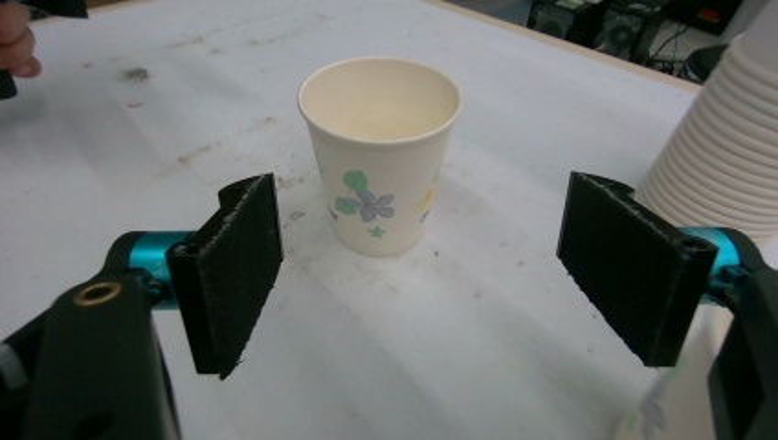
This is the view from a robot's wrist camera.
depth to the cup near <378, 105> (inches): 8
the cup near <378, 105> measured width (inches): 2
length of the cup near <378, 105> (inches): 4
